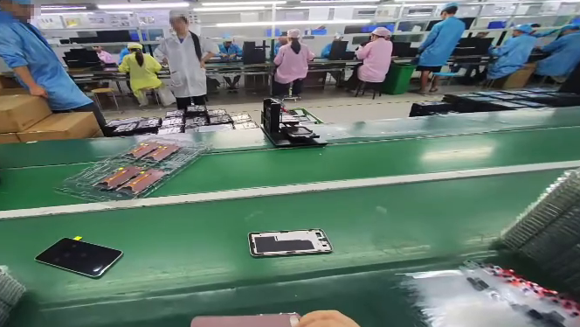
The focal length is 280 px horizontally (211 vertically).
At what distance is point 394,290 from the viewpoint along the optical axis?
485 millimetres

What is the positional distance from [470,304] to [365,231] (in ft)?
0.72

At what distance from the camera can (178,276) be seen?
459 millimetres

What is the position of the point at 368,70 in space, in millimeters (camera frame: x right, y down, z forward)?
(1154, -1912, 4622)

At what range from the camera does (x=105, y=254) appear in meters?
0.49

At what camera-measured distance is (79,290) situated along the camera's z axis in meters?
0.41

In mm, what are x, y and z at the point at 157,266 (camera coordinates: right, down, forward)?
(-251, 259, 477)

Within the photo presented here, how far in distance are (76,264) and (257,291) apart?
35.8 centimetres

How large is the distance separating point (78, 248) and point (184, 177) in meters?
0.37

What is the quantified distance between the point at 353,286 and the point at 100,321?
404mm

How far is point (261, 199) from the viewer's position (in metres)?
0.71

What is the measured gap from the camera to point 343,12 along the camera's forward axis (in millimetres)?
4273

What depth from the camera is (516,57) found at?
5.38m

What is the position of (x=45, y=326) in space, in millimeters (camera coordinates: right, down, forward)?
(-359, 321, 335)

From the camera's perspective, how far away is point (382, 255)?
22.28 inches

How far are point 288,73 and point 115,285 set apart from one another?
3.92 meters

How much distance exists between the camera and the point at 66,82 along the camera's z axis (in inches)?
77.21
